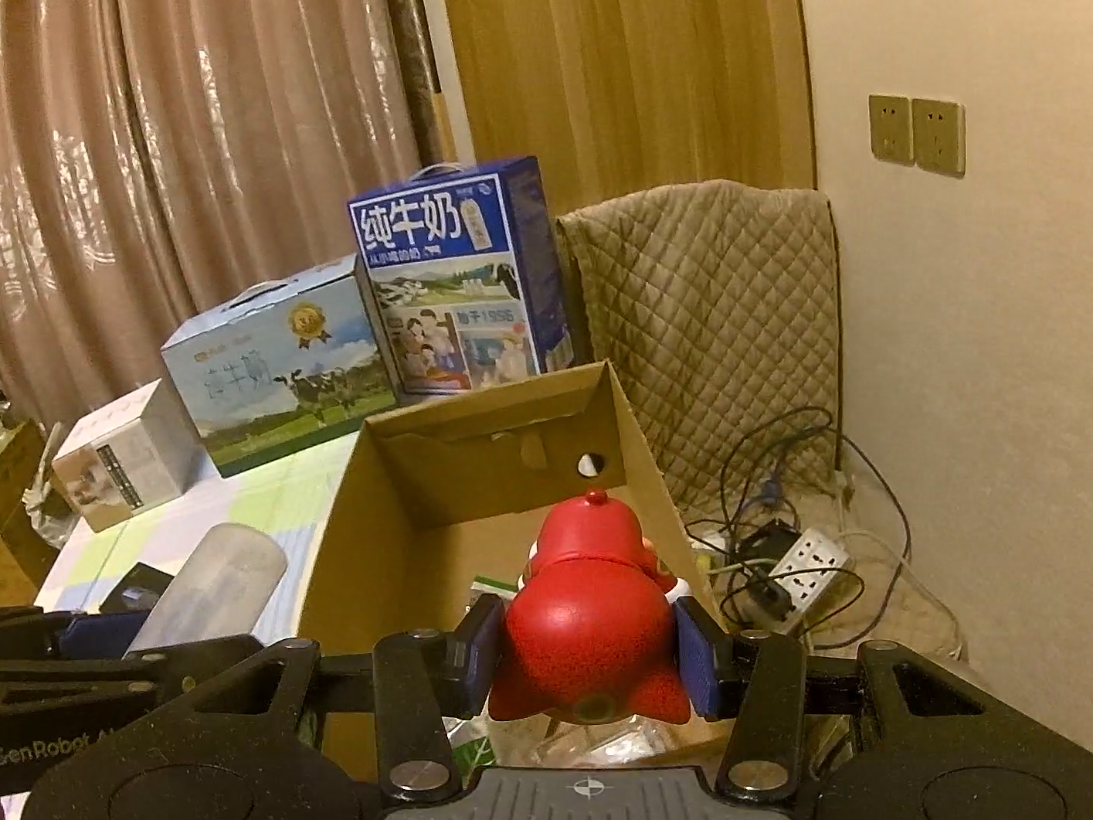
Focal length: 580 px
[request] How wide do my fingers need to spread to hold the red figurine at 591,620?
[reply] Around 1.4 inches across.
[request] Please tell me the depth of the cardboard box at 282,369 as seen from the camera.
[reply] Somewhere near 24.7 inches.
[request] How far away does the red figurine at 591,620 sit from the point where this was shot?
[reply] I'd estimate 4.7 inches.
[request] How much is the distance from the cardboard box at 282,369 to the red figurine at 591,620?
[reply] 25.6 inches
